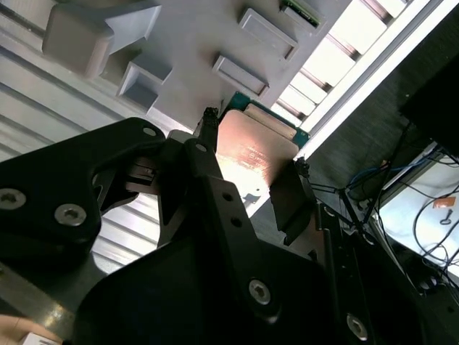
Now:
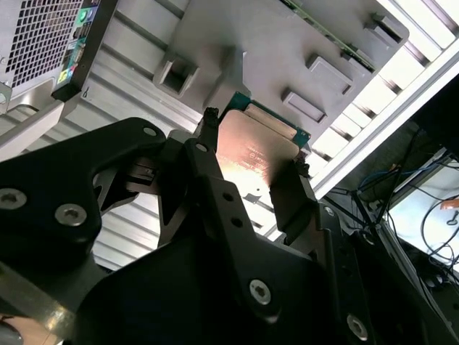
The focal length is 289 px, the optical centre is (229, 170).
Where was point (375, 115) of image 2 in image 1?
[331, 87]
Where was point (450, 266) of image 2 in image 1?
[445, 268]
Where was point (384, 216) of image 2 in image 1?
[374, 216]
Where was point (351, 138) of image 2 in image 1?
[304, 117]
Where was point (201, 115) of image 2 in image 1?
[120, 88]
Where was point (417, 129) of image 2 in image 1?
[407, 123]
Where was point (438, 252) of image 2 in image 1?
[431, 253]
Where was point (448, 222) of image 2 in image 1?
[441, 222]
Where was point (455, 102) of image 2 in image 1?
[446, 93]
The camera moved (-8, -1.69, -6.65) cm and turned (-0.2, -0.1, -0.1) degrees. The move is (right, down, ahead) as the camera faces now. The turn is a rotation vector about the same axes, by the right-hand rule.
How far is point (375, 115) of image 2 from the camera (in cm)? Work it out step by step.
In image 1: (331, 87)
Lens distortion: small
Corrected for the turn = (331, 87) rotated by (0.2, 0.1, 0.1) degrees = (332, 86)
Disparity in x = 332 − 375 = -43 px
Pixels from centre = 332 − 229 = 103 px
Depth = (focal length × move right − pixels from centre × move ahead) ÷ disparity = (289 × (-8) − 103 × (-6.65)) ÷ (-43) = (-2312 − (-684.95)) ÷ (-43) = -1627.05 ÷ (-43) = 37.8 cm
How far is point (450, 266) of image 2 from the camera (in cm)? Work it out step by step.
In image 1: (445, 268)
Lens distortion: small
Corrected for the turn = (445, 268) rotated by (0.2, 0.1, 0.1) degrees = (445, 267)
Disparity in x = 445 − 450 = -5 px, too small to triangulate
Depth by eye ≈ 161.1 cm
